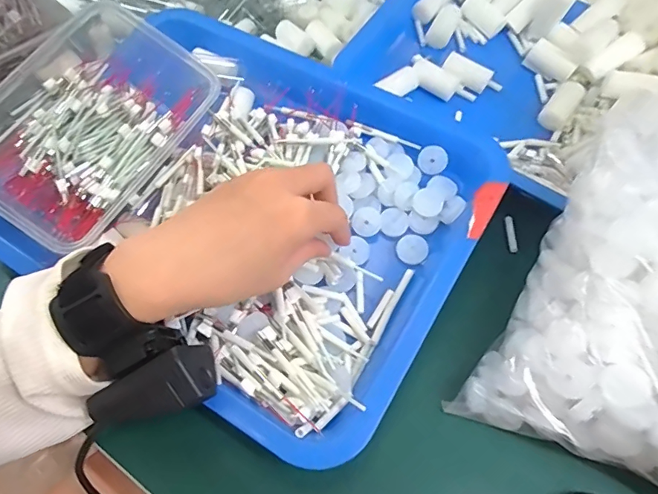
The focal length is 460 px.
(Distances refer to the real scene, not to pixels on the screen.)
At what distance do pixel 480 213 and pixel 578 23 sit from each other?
24.2 centimetres

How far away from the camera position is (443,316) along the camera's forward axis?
13.30 inches

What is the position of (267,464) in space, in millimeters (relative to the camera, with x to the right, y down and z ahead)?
(-40, 138, 283)

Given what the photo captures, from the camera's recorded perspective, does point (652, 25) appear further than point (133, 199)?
Yes

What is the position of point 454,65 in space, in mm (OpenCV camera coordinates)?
(105, -156, 410)

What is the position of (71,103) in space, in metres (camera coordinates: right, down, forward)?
(-0.184, -0.103, 0.306)

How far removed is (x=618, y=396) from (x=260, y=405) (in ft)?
0.619

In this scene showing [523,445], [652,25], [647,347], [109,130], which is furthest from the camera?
[652,25]

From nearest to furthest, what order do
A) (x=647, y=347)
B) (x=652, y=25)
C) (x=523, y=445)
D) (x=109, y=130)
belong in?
(x=647, y=347) < (x=523, y=445) < (x=109, y=130) < (x=652, y=25)

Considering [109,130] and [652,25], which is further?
[652,25]

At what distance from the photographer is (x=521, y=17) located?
0.450 metres

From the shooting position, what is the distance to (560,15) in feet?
1.410

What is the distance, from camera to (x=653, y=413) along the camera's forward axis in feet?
0.811

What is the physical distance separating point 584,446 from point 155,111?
349 mm

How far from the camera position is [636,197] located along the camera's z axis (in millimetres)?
268

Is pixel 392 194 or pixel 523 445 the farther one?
pixel 392 194

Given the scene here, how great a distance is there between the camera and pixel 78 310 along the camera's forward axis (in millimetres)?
211

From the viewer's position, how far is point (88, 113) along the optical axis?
311 mm

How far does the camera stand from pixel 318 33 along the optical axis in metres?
0.443

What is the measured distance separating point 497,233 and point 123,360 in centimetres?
28.5

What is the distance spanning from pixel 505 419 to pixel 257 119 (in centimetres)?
26.9

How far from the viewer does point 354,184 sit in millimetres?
339

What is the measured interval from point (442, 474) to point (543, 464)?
2.26 inches
